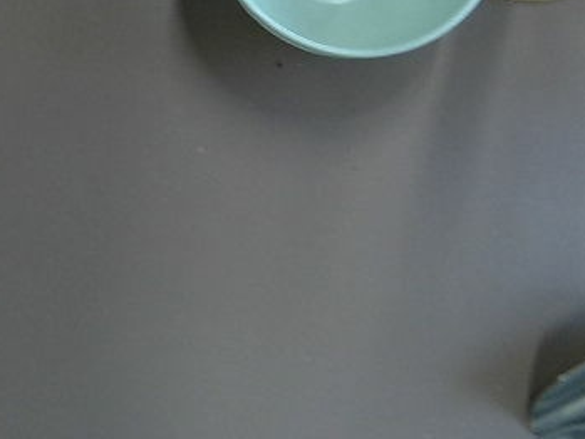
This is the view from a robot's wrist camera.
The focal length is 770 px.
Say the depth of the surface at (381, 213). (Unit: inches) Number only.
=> 15.5
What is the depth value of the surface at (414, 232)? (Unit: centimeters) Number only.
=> 39.6
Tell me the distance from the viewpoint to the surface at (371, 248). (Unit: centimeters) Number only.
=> 39.2
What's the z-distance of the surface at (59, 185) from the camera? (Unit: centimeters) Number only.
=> 36.8
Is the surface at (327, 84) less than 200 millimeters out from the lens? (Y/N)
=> N
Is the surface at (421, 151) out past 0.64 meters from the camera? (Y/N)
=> N
